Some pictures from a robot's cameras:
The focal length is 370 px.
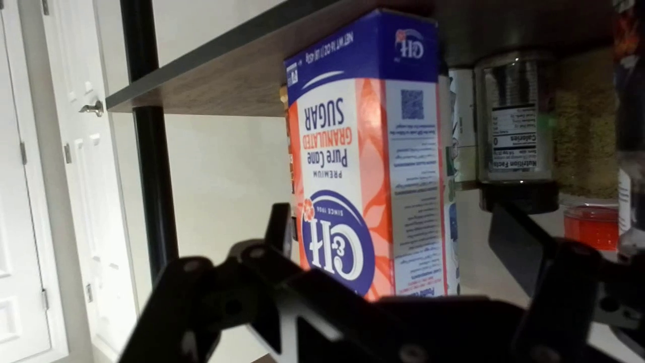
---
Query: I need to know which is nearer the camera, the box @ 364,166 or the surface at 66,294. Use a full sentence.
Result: Between the box @ 364,166 and the surface at 66,294, the one closer to the camera is the box @ 364,166.
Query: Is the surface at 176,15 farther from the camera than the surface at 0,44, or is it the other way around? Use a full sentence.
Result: From the camera's viewpoint, the farther of the surface at 176,15 and the surface at 0,44 is the surface at 0,44.
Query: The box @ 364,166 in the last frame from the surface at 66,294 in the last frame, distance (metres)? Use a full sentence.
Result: The actual distance between the box @ 364,166 in the last frame and the surface at 66,294 in the last frame is close to 2.37 metres.
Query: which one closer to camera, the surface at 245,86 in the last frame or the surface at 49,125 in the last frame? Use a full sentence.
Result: From the camera's viewpoint, the closer of the surface at 245,86 in the last frame and the surface at 49,125 in the last frame is the surface at 245,86 in the last frame.
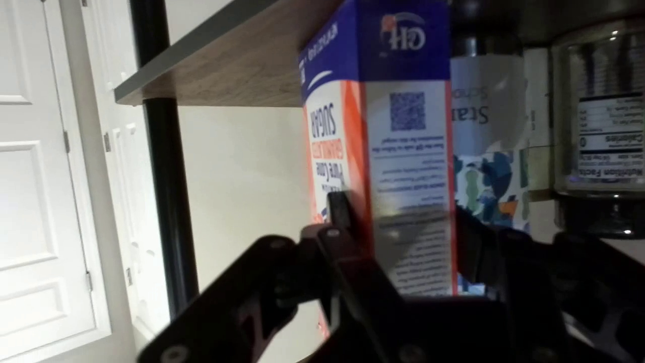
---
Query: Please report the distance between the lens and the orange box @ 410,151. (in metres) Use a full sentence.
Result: The z-distance from the camera to the orange box @ 410,151 is 0.13 metres.
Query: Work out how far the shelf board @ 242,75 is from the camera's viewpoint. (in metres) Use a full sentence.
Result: In camera coordinates, the shelf board @ 242,75 has a depth of 0.26 metres.
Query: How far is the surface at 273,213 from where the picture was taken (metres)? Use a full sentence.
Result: In this image, the depth of the surface at 273,213 is roughly 0.91 metres.
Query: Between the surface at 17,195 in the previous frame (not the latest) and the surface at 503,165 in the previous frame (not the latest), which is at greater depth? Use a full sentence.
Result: Of the surface at 17,195 in the previous frame (not the latest) and the surface at 503,165 in the previous frame (not the latest), the one sitting further away is the surface at 17,195 in the previous frame (not the latest).
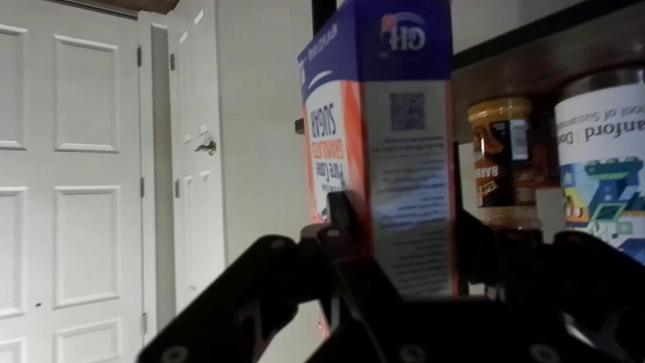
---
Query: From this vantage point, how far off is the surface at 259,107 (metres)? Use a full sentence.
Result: In camera coordinates, the surface at 259,107 has a depth of 1.40 metres.
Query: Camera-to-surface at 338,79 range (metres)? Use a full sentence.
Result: The range from the camera to the surface at 338,79 is 0.14 metres.
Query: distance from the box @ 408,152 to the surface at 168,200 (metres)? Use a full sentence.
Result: The Euclidean distance from the box @ 408,152 to the surface at 168,200 measures 2.29 metres.
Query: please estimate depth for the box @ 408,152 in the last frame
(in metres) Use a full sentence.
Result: The box @ 408,152 in the last frame lies at roughly 0.13 metres from the camera.
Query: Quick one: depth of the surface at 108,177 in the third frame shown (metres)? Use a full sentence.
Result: The surface at 108,177 in the third frame shown is at a depth of 2.06 metres.
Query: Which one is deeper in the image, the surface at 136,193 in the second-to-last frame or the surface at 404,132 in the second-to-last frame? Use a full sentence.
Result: Between the surface at 136,193 in the second-to-last frame and the surface at 404,132 in the second-to-last frame, the one that lies farther from the camera is the surface at 136,193 in the second-to-last frame.
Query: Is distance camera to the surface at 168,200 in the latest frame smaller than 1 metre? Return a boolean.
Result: False
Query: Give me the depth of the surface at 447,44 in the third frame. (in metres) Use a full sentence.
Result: The range from the camera to the surface at 447,44 in the third frame is 0.13 metres.
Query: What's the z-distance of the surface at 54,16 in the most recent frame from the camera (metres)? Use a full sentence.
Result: The distance from the camera to the surface at 54,16 in the most recent frame is 2.02 metres.
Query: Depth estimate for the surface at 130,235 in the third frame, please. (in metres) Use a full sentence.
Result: The surface at 130,235 in the third frame appears at a camera distance of 2.09 metres.
